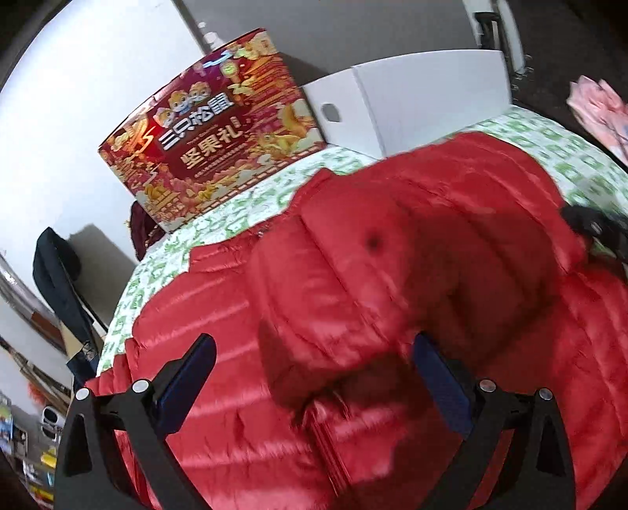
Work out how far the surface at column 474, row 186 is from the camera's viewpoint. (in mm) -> 147mm
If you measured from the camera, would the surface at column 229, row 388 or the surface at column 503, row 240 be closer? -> The surface at column 503, row 240
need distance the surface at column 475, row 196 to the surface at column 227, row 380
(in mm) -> 218mm
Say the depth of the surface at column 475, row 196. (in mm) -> 140mm
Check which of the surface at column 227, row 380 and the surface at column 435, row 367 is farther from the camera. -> The surface at column 227, row 380
